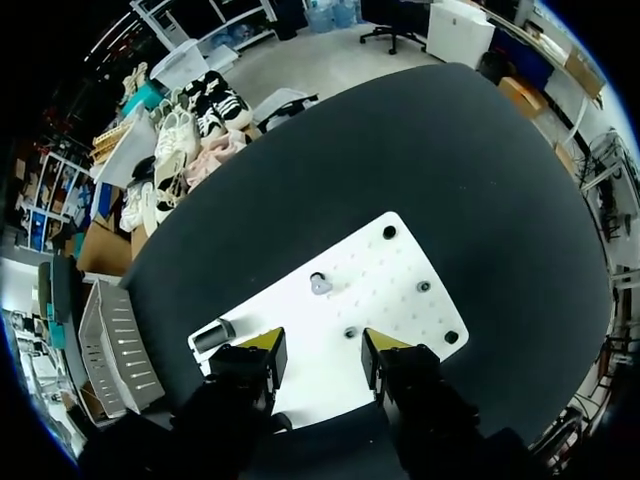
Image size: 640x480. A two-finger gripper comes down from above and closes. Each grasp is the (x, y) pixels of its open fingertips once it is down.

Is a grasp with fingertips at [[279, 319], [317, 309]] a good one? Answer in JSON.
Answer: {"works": false, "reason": "misses"}

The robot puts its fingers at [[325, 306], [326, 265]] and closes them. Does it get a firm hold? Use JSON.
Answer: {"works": true}

